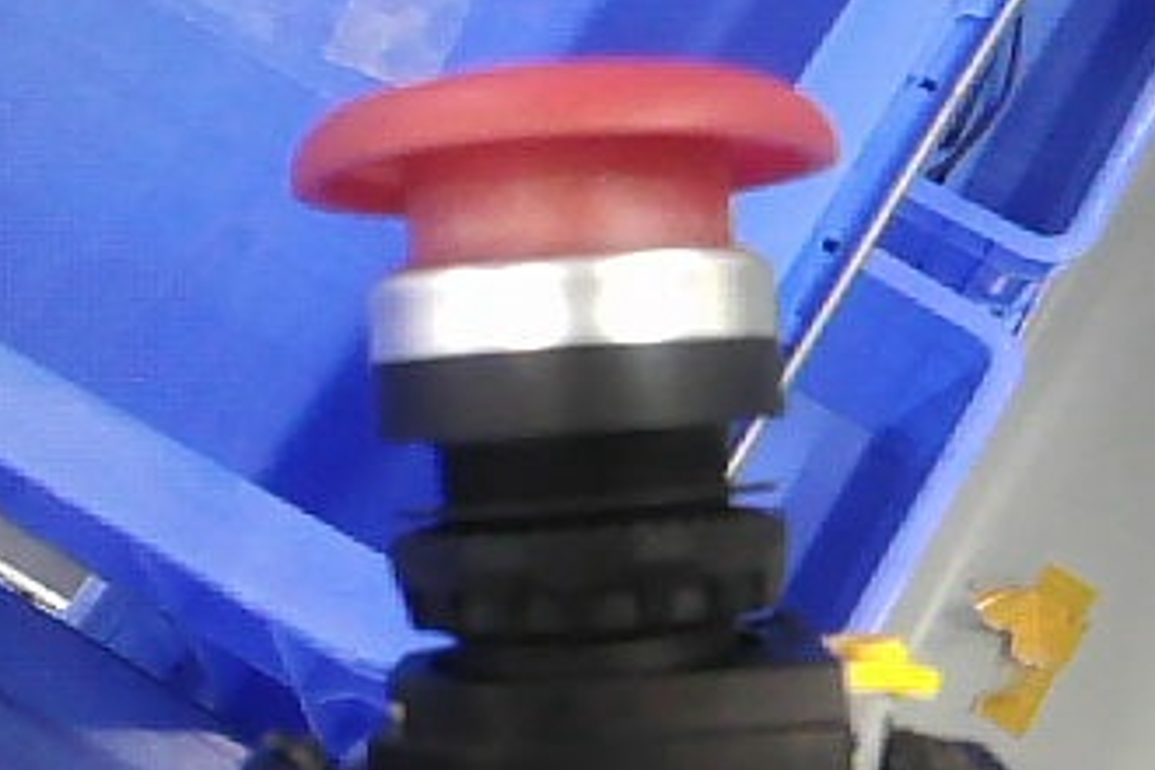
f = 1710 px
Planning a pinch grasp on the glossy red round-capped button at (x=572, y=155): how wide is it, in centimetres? Maybe 1.2 centimetres.
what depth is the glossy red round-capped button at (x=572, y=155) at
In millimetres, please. 114 millimetres or so.
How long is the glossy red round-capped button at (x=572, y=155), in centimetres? Around 3.8 centimetres long.
